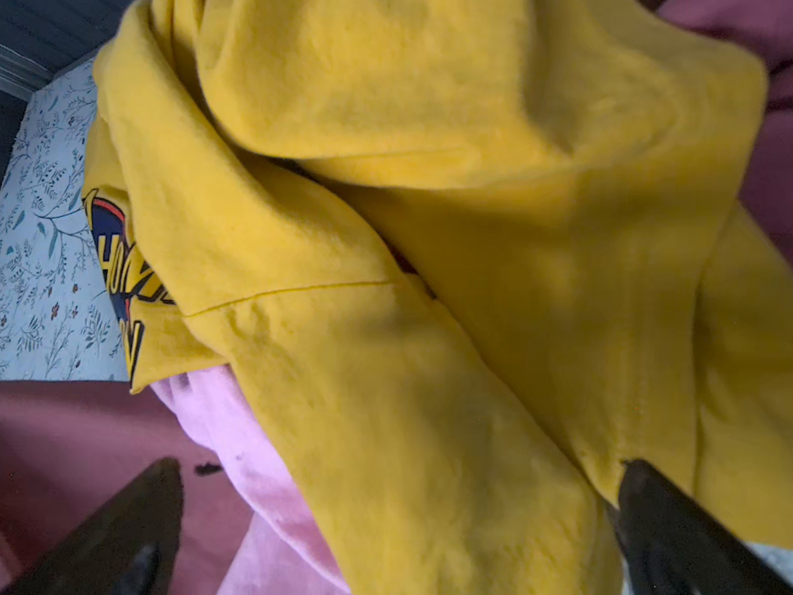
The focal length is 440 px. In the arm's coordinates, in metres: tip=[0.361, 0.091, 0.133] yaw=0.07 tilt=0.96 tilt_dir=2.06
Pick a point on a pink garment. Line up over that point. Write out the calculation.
Pink garment: pixel (282, 592)
Spot straight below the gripper: (458, 469)
Gap right in the image ≈ -0.103 m
Gap up in the image ≈ -0.051 m
Image right, in the arm's axes = (cos(yaw), sin(yaw)) = (cos(0.07), sin(0.07)) = (0.998, 0.070)
Image up, in the arm's axes = (-sin(yaw), cos(yaw)) = (-0.070, 0.998)
Move = gap right · image right + gap up · image up = -0.103 · (0.998, 0.070) + (-0.051) · (-0.070, 0.998) = (-0.099, -0.058) m
Goal = tip + move = (0.361, 0.091) + (-0.099, -0.058) = (0.262, 0.033) m
Length of the move = √((-0.099)² + (-0.058)²) = 0.115 m
Lined up to begin with (within 0.02 m)? 0.115 ≥ 0.02, so no
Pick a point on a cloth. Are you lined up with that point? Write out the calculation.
Cloth: pixel (391, 63)
Spot straight below the gripper: (458, 469)
Gap right in the image ≈ 0.001 m
Gap up in the image ≈ 0.101 m
Image right, in the arm's axes = (cos(yaw), sin(yaw)) = (cos(0.07), sin(0.07)) = (0.998, 0.070)
Image up, in the arm's axes = (-sin(yaw), cos(yaw)) = (-0.070, 0.998)
Move = gap right · image right + gap up · image up = 0.001 · (0.998, 0.070) + 0.101 · (-0.070, 0.998) = (-0.006, 0.101) m
Goal = tip + move = (0.361, 0.091) + (-0.006, 0.101) = (0.355, 0.192) m
Length of the move = √((-0.006)² + 0.101²) = 0.101 m
Lined up (within 0.02 m)? 0.101 ≥ 0.02, so no
